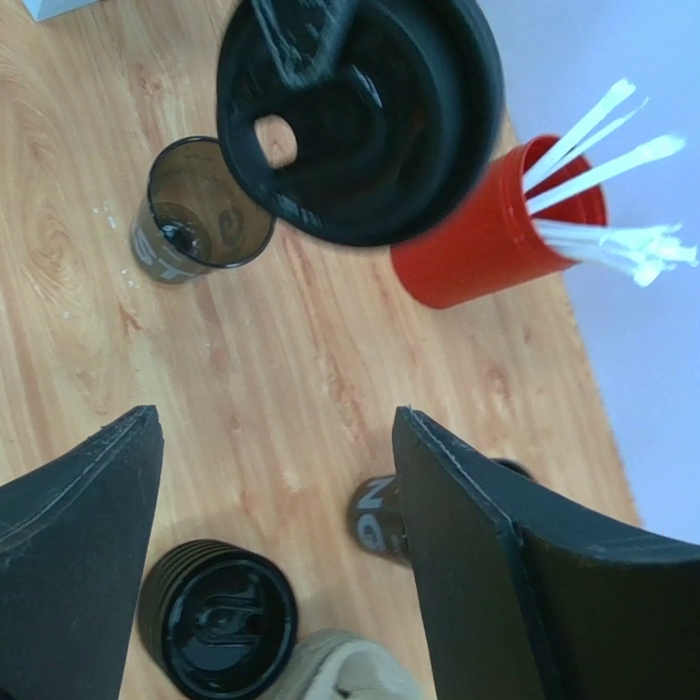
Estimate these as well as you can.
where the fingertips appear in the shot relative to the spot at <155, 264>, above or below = Below
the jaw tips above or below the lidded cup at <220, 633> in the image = Above
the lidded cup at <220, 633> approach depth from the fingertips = 2.7 centimeters
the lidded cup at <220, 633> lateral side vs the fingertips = Left
